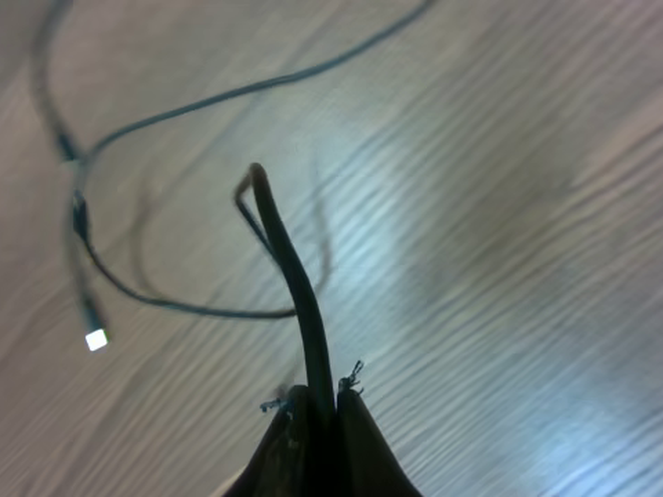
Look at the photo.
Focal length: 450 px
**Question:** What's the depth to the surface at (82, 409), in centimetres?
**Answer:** Roughly 39.6 cm from the viewpoint.

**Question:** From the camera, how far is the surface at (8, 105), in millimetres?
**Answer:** The depth is 380 mm.

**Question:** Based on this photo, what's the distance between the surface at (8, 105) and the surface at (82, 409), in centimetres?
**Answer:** That's roughly 27.1 cm.

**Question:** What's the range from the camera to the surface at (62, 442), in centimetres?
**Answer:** Looks like 40.3 cm.

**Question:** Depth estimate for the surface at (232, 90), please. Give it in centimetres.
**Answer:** Somewhere near 34.5 cm.

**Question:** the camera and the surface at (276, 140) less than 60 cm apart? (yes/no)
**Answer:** Yes

